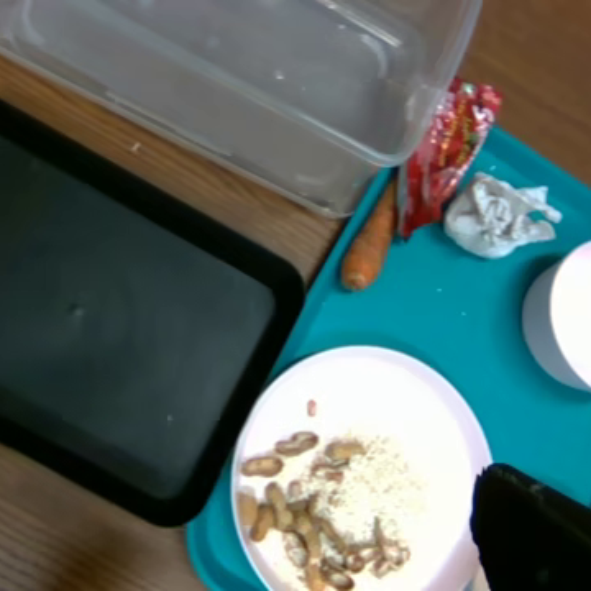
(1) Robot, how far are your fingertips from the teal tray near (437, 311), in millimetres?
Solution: 356mm
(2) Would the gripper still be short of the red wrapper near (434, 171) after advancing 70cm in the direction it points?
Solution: no
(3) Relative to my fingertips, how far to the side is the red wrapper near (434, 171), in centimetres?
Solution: right 16.1cm
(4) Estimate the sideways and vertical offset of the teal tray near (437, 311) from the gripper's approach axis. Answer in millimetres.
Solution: right 166mm; down 118mm
